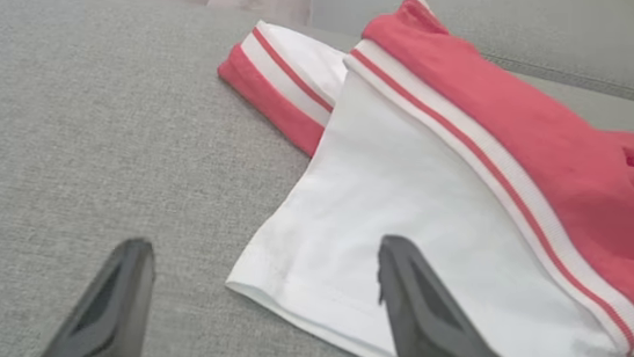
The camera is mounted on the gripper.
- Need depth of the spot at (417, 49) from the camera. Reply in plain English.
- Seen from the camera, the spot at (417, 49) lies at a depth of 25.3 cm.
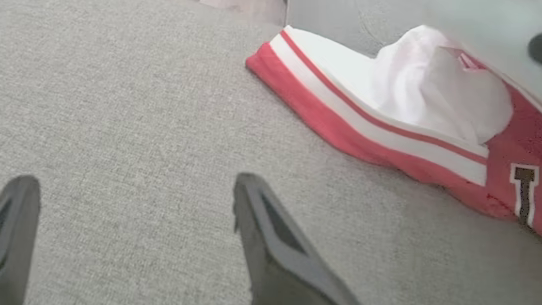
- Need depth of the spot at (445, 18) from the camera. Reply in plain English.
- Seen from the camera, the spot at (445, 18) lies at a depth of 21.3 cm.
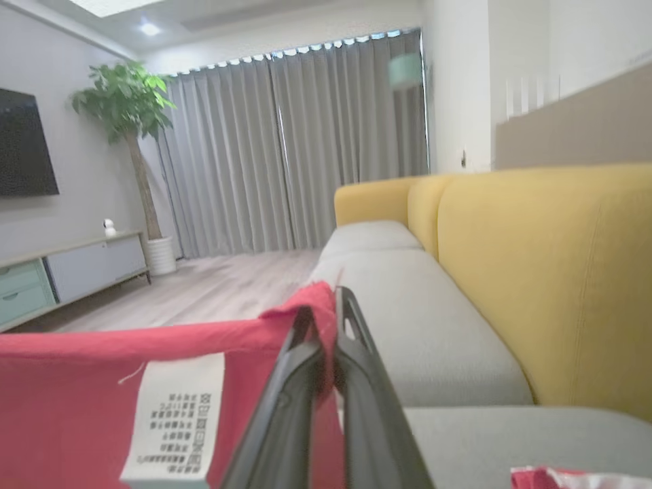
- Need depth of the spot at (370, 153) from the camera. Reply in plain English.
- Seen from the camera, the spot at (370, 153) lies at a depth of 363.3 cm.
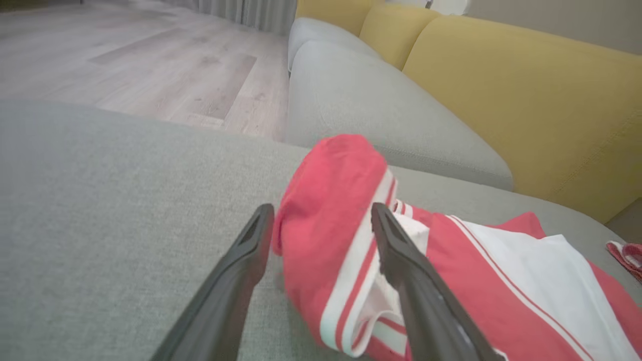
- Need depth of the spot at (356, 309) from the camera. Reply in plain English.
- Seen from the camera, the spot at (356, 309) lies at a depth of 10.4 cm.
